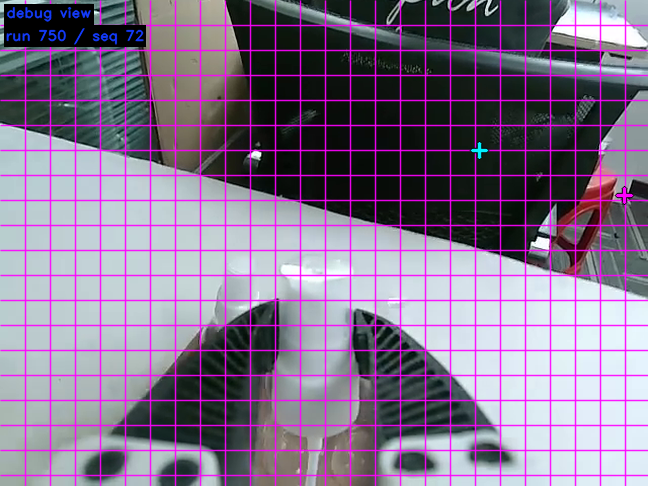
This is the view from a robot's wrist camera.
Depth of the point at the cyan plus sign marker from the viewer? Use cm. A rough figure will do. 56
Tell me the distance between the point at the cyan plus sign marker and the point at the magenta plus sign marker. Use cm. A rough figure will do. 197
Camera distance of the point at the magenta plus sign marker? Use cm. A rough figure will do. 211
